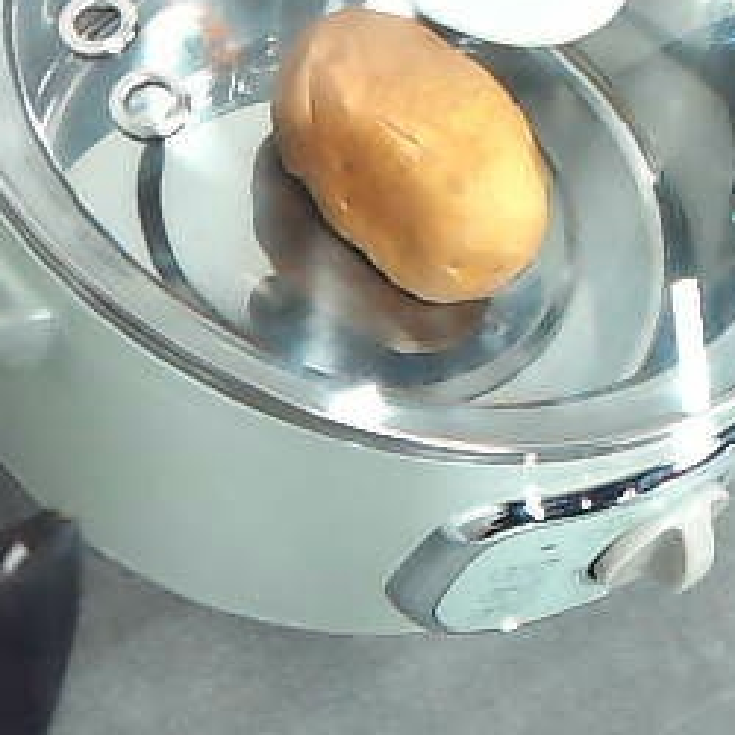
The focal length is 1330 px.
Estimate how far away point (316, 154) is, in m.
0.37
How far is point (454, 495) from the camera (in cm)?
28.4
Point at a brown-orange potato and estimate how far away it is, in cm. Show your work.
Location: (413, 148)
Edges: (297, 37), (526, 266)
Size in pixels = √((526 − 297)² + (266 − 37)²) = 324 px
True size ≈ 9.1 cm
Depth = focal length × true size / size in pixels = 1330 × 9.1 / 324 = 37.4 cm
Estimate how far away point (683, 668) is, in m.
0.41
